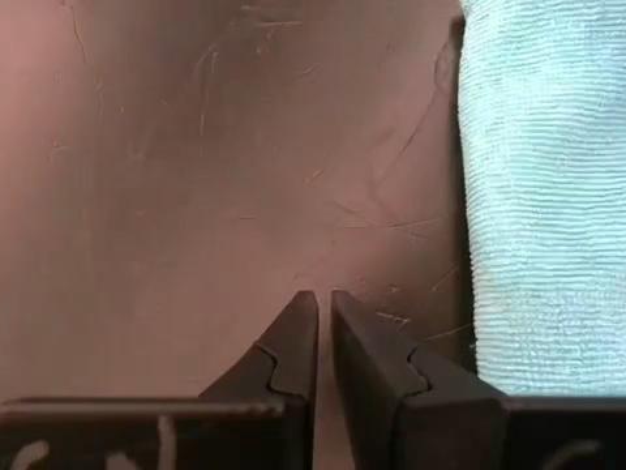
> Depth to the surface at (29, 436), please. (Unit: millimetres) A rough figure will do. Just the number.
34
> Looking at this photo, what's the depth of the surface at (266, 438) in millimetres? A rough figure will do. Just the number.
36
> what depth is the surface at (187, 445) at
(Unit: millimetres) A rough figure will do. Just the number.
35
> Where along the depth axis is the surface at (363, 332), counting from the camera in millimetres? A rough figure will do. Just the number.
81
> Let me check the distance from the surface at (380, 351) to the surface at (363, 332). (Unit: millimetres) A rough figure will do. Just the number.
8
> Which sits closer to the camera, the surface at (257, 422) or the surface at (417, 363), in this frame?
surface at (257, 422)
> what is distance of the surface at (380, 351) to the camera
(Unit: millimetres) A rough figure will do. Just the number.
73
